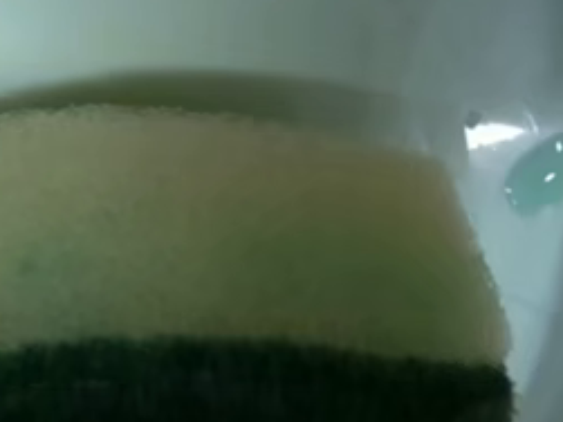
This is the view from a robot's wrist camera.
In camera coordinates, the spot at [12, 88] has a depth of 2.7in.
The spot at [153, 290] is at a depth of 2.7in.
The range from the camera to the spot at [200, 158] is 2.9in.
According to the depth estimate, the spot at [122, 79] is 2.9in from the camera.
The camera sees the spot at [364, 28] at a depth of 3.2in.
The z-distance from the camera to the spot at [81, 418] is 2.6in.
